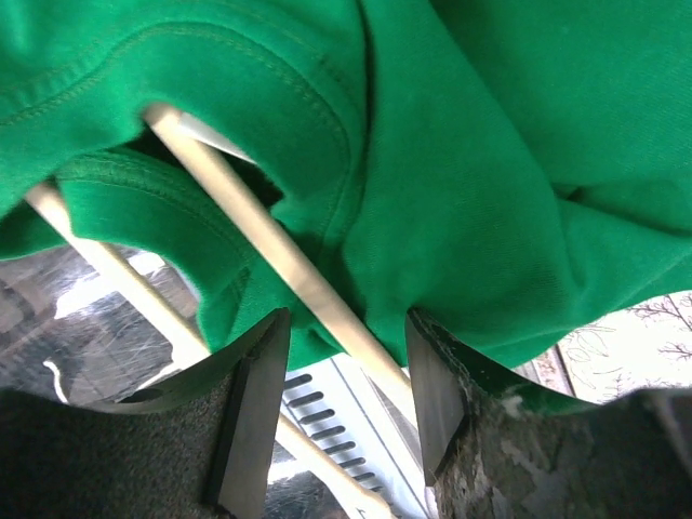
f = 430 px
the green fabric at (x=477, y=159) left/right from fingers	Right: 3.3 cm.
forward reach from fingertips to the green fabric	0.9 cm.
